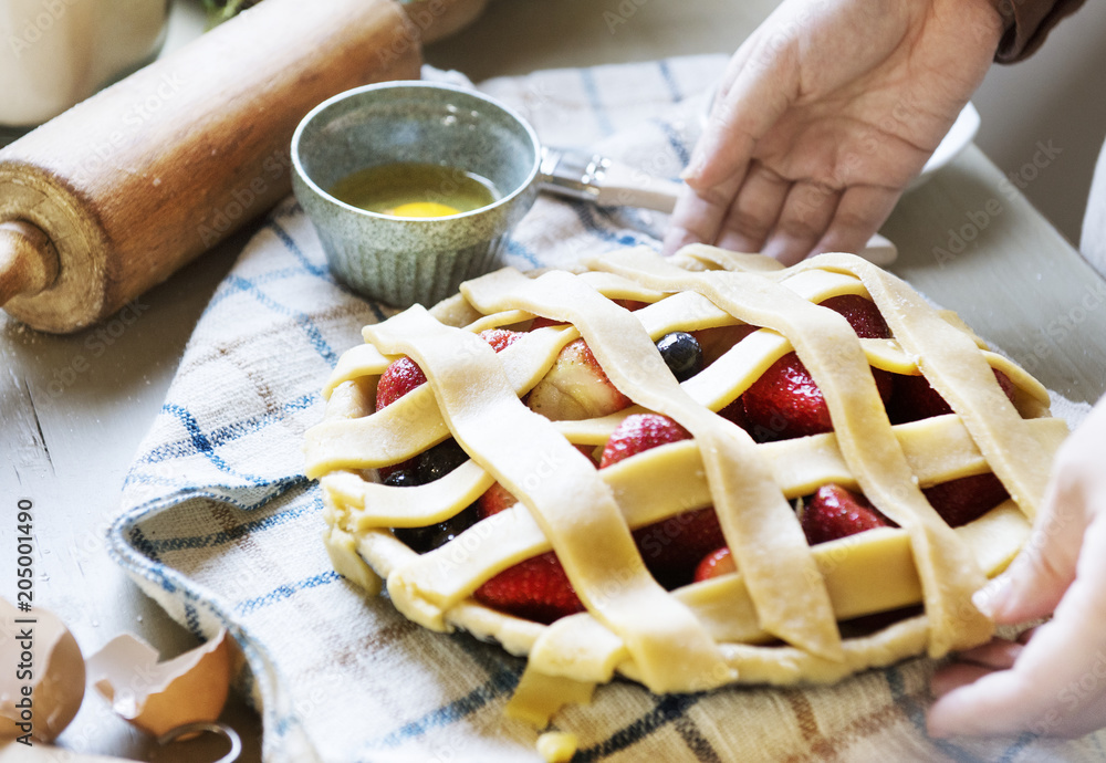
The object referred to as the unbaked fruit pie seen at (x=682, y=472) is roughly 22.5 cm long.
At its longest, the cracked eggshell seen at (x=164, y=681) measures roughly 4.2 cm.
The width across the ceramic bowl seen at (x=414, y=138) works out to 9.4 cm.
